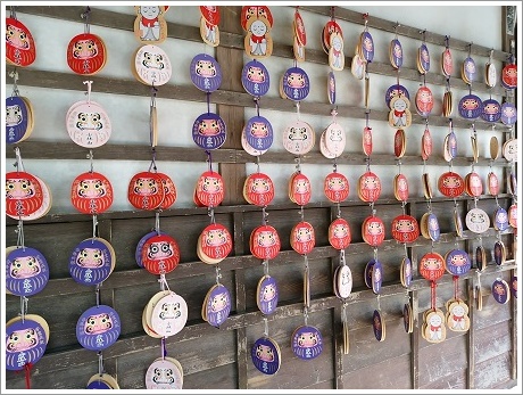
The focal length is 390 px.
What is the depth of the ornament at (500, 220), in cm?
161.0
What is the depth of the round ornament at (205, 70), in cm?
96.7
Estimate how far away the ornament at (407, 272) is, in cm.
131.9
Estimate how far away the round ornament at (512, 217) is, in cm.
159.4
